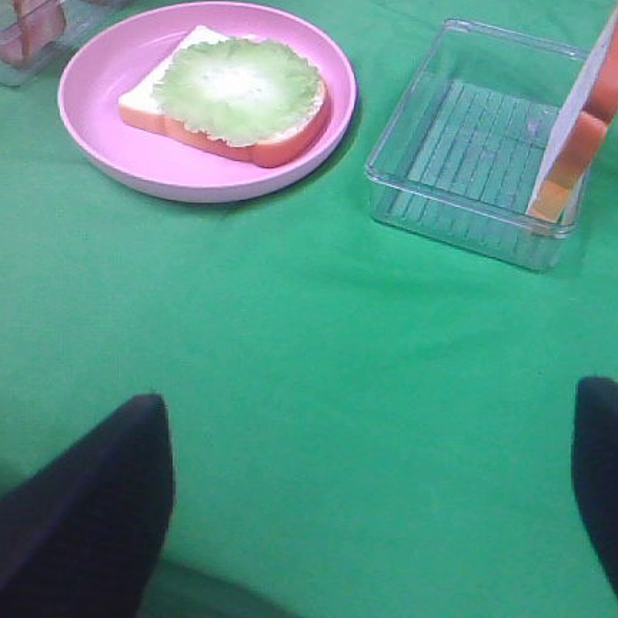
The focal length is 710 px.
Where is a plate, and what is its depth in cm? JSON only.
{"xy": [154, 164], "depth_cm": 48.9}
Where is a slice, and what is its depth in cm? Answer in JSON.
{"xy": [240, 122], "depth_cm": 48.7}
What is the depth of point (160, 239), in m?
0.450
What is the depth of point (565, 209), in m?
0.447
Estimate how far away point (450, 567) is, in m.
0.332
